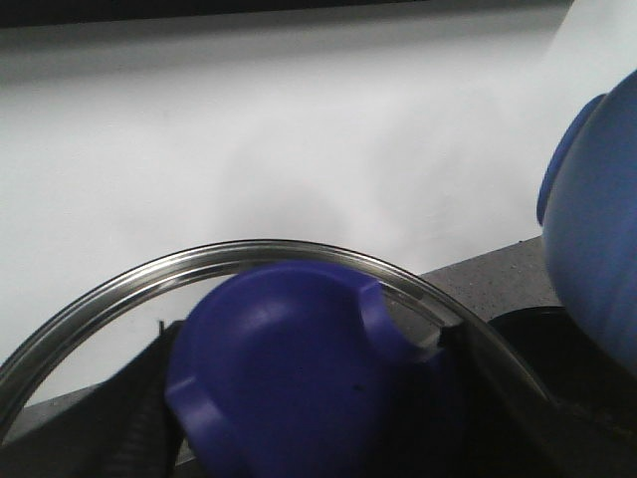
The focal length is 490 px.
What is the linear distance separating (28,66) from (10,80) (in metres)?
0.013

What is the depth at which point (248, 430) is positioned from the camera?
0.289 feet

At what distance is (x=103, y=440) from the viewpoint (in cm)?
6.4

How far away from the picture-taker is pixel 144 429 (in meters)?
0.077

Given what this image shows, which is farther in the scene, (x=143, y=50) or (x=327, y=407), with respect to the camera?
(x=143, y=50)

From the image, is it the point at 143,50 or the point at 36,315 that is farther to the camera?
the point at 36,315

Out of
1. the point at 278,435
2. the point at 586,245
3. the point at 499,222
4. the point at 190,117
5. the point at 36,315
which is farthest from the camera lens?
the point at 499,222

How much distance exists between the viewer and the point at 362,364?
0.098 m

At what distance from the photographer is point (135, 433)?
73 mm

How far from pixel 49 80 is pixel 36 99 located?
0.045ft

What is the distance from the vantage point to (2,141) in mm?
294

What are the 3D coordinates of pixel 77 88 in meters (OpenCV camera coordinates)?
(-0.145, -0.078, 0.297)

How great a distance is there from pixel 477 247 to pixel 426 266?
7.3 cm

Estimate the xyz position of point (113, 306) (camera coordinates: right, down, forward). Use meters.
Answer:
(-0.066, 0.028, 0.159)

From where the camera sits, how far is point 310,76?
36.4 cm

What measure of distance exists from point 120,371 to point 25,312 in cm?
33.1

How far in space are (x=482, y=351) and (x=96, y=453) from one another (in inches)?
2.58

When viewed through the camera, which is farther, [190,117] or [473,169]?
[473,169]

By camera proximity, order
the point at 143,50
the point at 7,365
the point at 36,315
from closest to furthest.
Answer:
the point at 7,365, the point at 143,50, the point at 36,315

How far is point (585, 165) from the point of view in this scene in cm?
21.9

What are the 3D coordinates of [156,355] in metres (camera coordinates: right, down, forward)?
(-0.030, 0.025, 0.091)

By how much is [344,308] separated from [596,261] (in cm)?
14.3

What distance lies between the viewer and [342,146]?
412 mm
